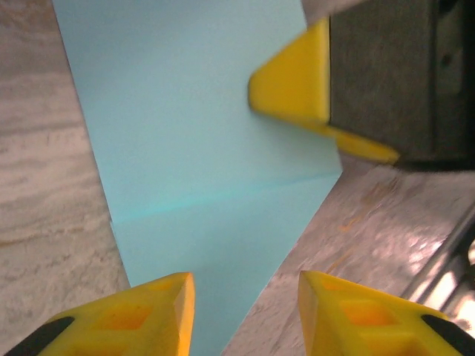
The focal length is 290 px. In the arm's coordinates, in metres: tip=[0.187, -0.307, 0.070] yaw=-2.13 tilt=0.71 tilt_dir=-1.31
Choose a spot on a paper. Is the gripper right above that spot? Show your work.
Paper: pixel (200, 126)
Going straight down, the gripper lands at: (195, 260)
Error right in the picture ≈ 0.001 m
Error up in the picture ≈ 0.061 m
Picture right, in the arm's axes = (cos(yaw), sin(yaw)) = (cos(-2.13), sin(-2.13)) = (-0.531, -0.848)
Picture up, in the arm's axes = (-sin(yaw), cos(yaw)) = (0.848, -0.531)
Move = error right × picture right + error up × picture up = 0.001 × (-0.531, -0.848) + 0.061 × (0.848, -0.531) = (0.051, -0.033) m
Target = tip + move = (0.187, -0.307) + (0.051, -0.033) = (0.238, -0.340) m
Length of the move = √(0.051² + (-0.033)²) = 0.061 m
Lined up (within 0.02 m)? 0.061 ≥ 0.02, so no
